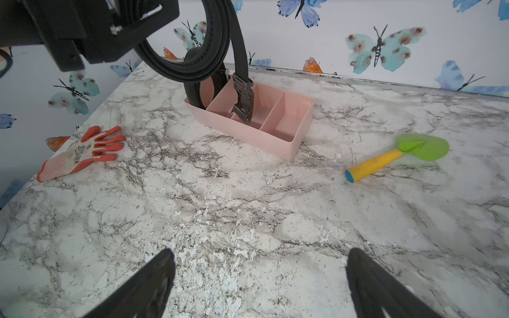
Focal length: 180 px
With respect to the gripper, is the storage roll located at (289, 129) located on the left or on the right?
Right.
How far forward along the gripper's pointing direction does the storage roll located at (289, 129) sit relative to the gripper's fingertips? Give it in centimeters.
34.6 centimeters.
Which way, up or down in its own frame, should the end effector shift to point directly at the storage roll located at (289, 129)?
Down.
